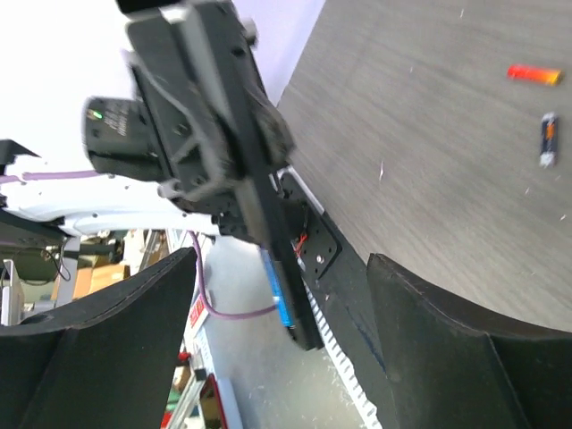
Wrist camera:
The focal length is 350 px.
(1) What is the distance between the camera and pixel (59, 145) (cm)?
Solution: 64.4
(2) What is the distance between the camera and pixel (359, 332) (cm)?
Solution: 42.4
(3) What is the distance between the camera and pixel (32, 66) (cm)?
Solution: 55.2
(4) What is the distance between the camera and pixel (59, 101) (cm)?
Solution: 59.6
(5) What is the distance between the camera and pixel (178, 105) (cm)?
Solution: 15.2
(6) What is the distance between the camera and pixel (355, 231) (cm)?
Solution: 45.7
(7) Tell me the distance from the viewpoint to pixel (292, 313). (Unit: cm)
Solution: 15.0
